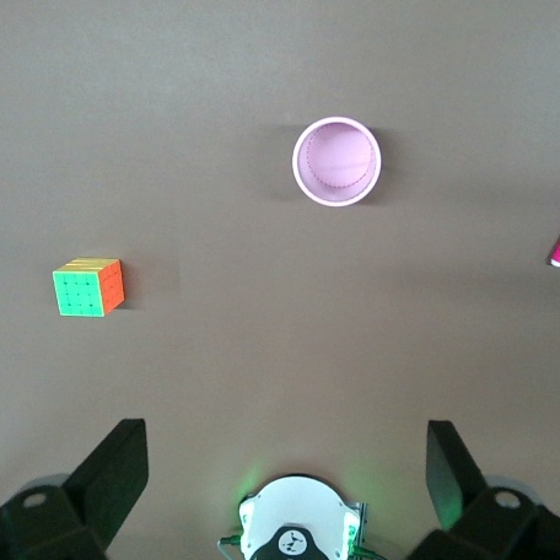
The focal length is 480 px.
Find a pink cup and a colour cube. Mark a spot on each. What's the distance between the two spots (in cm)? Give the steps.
Pink cup: at (335, 161), depth ≈ 57.5 cm
Colour cube: at (87, 284), depth ≈ 58.9 cm
Offset in the image plane ≈ 34.2 cm
Depth offset = 58.9 − 57.5 = 1.4 cm
Total distance = √(offset in the image plane² + depth offset²) = √(34.2² + 1.4²) = 34.2 cm
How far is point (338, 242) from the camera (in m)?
0.610
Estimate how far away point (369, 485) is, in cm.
72.6
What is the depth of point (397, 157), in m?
0.572
